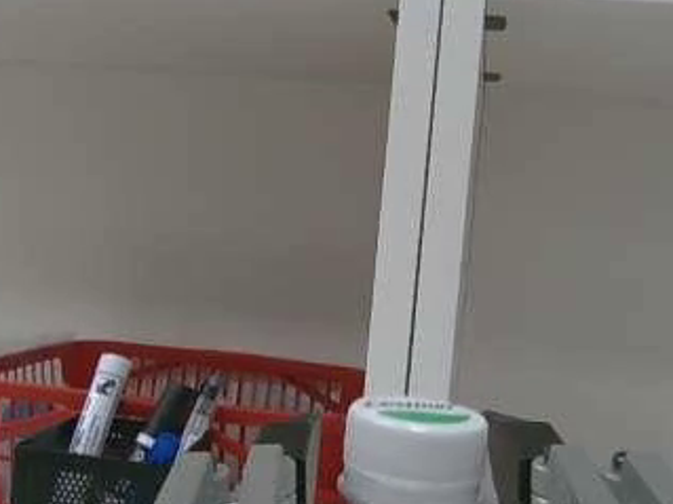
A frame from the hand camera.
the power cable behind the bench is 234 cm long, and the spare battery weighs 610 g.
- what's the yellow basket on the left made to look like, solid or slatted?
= the basket on the left is actually red, and its sides are slatted.
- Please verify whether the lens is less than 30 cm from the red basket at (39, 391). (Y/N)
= N
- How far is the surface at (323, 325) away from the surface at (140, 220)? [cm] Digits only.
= 16.4
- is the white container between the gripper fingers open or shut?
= shut, with its cap on
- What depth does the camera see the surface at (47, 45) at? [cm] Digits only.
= 58.0
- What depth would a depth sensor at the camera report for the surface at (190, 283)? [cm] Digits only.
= 63.8
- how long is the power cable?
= the power cable is 234 cm long.
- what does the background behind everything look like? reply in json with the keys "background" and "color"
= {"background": "plain wall or panel", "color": "grayish white"}
